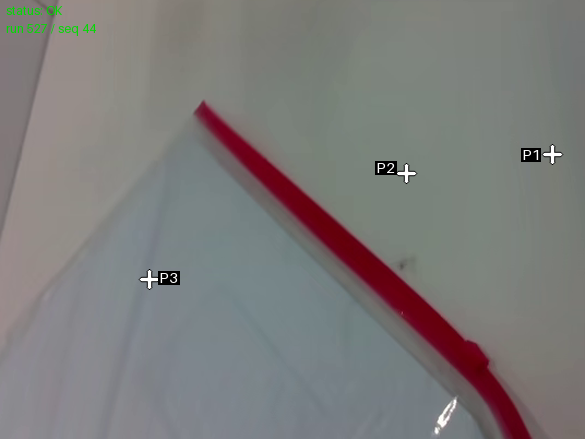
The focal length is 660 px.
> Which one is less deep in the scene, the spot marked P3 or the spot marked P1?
spot marked P1
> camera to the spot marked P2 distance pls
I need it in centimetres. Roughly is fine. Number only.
30
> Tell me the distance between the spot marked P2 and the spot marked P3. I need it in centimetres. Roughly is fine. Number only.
15
